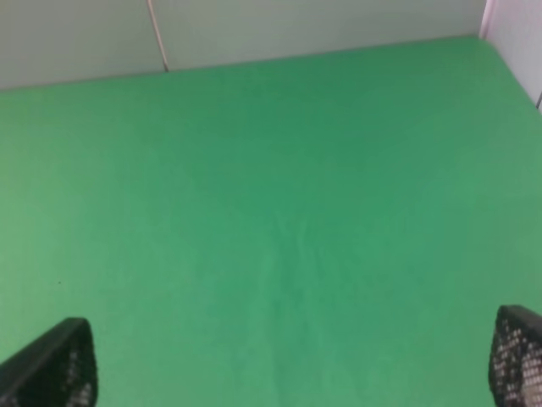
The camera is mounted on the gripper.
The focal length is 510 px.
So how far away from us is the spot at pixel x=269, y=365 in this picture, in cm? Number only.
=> 37.9
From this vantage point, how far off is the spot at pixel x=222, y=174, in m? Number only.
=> 0.523
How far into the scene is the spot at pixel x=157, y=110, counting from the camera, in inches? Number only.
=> 23.8
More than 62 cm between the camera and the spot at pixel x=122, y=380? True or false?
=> False
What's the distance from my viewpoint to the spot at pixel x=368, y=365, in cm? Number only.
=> 37.4
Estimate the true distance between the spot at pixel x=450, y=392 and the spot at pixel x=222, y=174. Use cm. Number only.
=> 28.8
